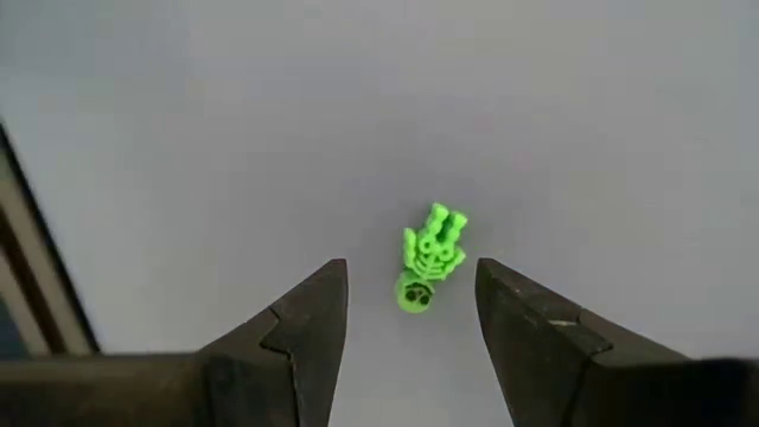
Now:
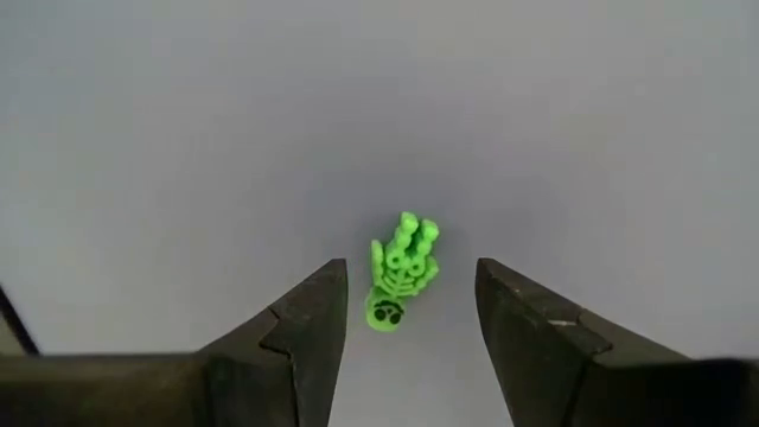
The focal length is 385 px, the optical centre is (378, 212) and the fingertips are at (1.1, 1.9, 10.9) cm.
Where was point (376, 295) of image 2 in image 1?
[408, 278]
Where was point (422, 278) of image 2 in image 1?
[451, 263]
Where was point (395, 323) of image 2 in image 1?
[425, 304]
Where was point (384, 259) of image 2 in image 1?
[417, 243]
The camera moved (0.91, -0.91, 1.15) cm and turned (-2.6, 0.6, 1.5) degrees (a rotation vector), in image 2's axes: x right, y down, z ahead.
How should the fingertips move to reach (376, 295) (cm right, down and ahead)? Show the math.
Same point in image 1: (408, 278)
Lens distortion: small
Without the rotation = (408, 278) rotated by (2.6, -0.6, -1.5) degrees = (405, 259)
Disparity in y = 259 − 295 = -36 px
Pixels from centre = 259 − 212 = 47 px
Depth = (focal length × move down − pixels from centre × move ahead) ÷ disparity = (385 × (-0.91) − 47 × 1.15) ÷ (-36) = (-350.35 − 54.05) ÷ (-36) = -404.4 ÷ (-36) = 11.2 cm
Right of the camera = (x − centre x) × depth ÷ focal length = (376 − 378) × 11.2 ÷ 385 = -0.1 cm
Down from the camera = (y − centre y) × depth ÷ focal length = (295 − 212) × 11.2 ÷ 385 = 2.4 cm
From the fingertips = (right, down, depth) − fingertips = (-0.1, 2.4, 11.2) − (1.1, 1.9, 10.9) = (-1.2, 0.5, 0.3) cm
Would closing now pinch that exact spot? yes
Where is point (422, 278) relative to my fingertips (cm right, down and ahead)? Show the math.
Same point in image 1: (451, 263)
Lens distortion: small
Without the rotation = (451, 263) rotated by (2.6, -0.6, -1.5) degrees = (448, 243)
Disparity in y = 243 − 278 = -35 px
Pixels from centre = 243 − 212 = 31 px
Depth = (focal length × move down − pixels from centre × move ahead) ÷ disparity = (385 × (-0.91) − 31 × 1.15) ÷ (-35) = (-350.35 − 35.65) ÷ (-35) = -386 ÷ (-35) = 11.0 cm
Right of the camera = (x − centre x) × depth ÷ focal length = (422 − 378) × 11.0 ÷ 385 = 1.3 cm
Down from the camera = (y − centre y) × depth ÷ focal length = (278 − 212) × 11.0 ÷ 385 = 1.9 cm
From the fingertips = (right, down, depth) − fingertips = (1.3, 1.9, 11.0) − (1.1, 1.9, 10.9) = (0.2, 0.0, 0.1) cm
Would closing now pinch that exact spot? yes
